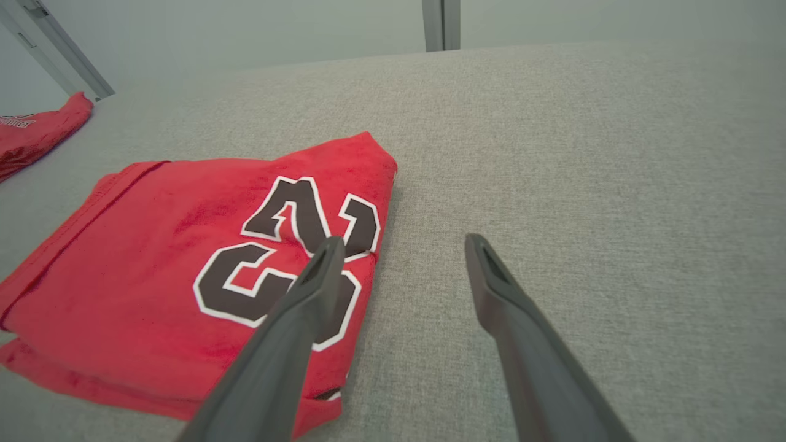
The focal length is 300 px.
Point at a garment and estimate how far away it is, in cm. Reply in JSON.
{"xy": [154, 245], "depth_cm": 17.2}
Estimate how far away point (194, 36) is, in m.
0.73
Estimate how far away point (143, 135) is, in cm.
33.8
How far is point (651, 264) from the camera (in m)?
0.15
